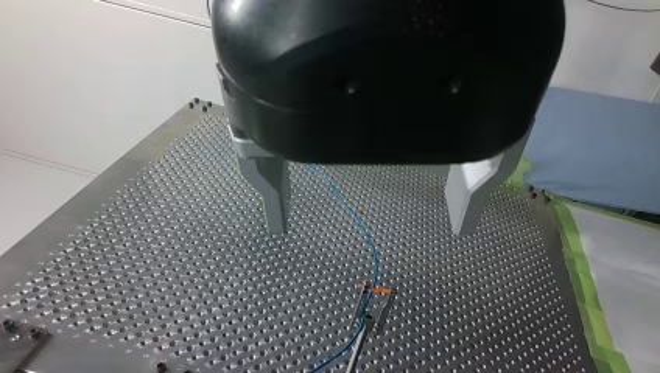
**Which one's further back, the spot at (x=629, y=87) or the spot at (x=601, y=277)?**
the spot at (x=629, y=87)

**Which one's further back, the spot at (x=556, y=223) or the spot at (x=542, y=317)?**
the spot at (x=556, y=223)

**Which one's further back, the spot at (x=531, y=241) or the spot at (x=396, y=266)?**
the spot at (x=531, y=241)

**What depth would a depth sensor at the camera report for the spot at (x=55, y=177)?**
182 cm

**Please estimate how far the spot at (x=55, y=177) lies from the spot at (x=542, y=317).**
179 cm

